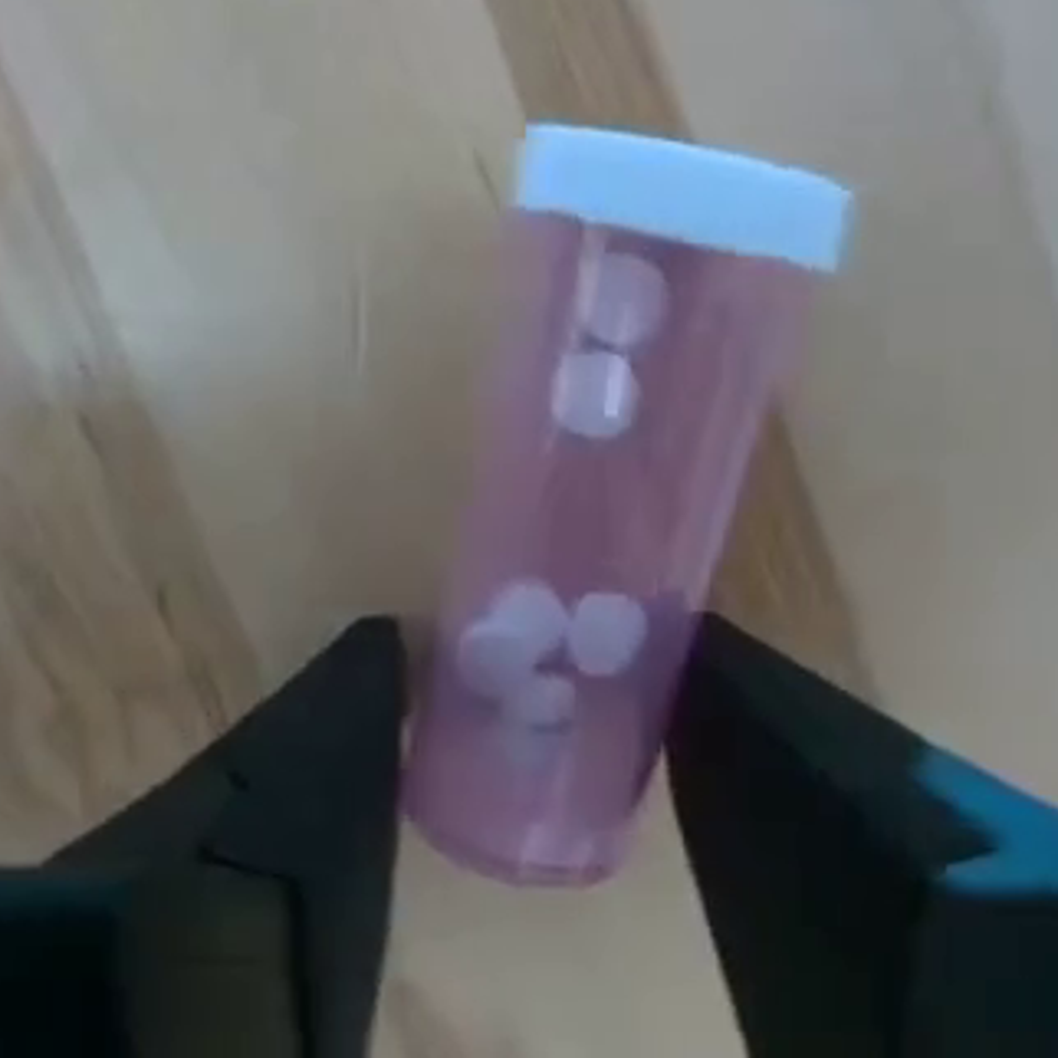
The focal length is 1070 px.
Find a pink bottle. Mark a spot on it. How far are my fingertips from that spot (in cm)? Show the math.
Where the fingertips would meet: pixel (530, 663), depth ≈ 11.0 cm
Pink bottle: pixel (671, 238), depth ≈ 7.8 cm
Ahead = object depth - fingertip depth = 7.8 - 11.0 = -3.2 cm
Right of the fingertips ≈ 0.8 cm
Down from the fingertips ≈ -3.7 cm
Distance = √(ahead² + right² + down²) = √((-3.2)² + 0.8² + (-3.7)²) = 5.0 cm
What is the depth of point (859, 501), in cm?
10.1
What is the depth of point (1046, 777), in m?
0.107
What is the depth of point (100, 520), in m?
0.102
